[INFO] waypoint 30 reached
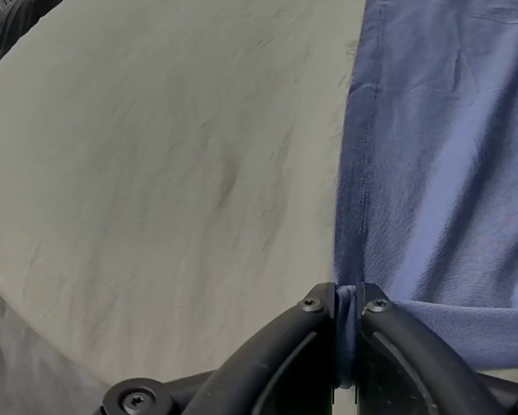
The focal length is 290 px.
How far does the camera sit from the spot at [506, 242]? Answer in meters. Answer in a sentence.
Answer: Measured from the camera, the spot at [506, 242] is 0.107 m away.
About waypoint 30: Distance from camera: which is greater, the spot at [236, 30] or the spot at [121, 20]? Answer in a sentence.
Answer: Given the spot at [236, 30] and the spot at [121, 20], the farther one from the lens is the spot at [121, 20].
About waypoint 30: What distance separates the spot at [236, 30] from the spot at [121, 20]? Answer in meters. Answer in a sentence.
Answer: The estimated distance from the spot at [121, 20] to the spot at [236, 30] is 0.225 m.
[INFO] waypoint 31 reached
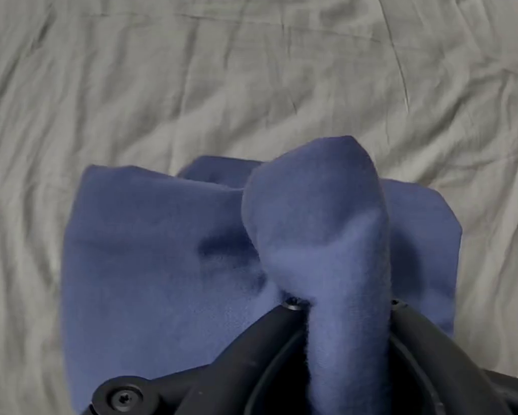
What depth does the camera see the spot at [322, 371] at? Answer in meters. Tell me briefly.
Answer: The camera depth at the spot at [322, 371] is 0.077 m.
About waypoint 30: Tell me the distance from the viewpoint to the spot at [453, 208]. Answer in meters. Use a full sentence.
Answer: The distance between the camera and the spot at [453, 208] comes out to 0.122 m.
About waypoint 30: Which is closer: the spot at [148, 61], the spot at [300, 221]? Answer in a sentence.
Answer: From the camera's viewpoint, the closer of the spot at [148, 61] and the spot at [300, 221] is the spot at [300, 221].
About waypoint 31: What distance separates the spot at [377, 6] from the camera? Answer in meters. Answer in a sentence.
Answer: The spot at [377, 6] lies at roughly 0.264 m from the camera.
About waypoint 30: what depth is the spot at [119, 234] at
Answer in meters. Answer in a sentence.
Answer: The camera sees the spot at [119, 234] at a depth of 0.176 m.
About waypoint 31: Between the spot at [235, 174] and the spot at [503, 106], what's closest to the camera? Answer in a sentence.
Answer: For the spot at [235, 174] versus the spot at [503, 106], closer to the camera is the spot at [235, 174].
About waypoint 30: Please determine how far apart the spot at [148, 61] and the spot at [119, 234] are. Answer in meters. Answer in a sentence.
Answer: The Euclidean distance from the spot at [148, 61] to the spot at [119, 234] measures 0.176 m.
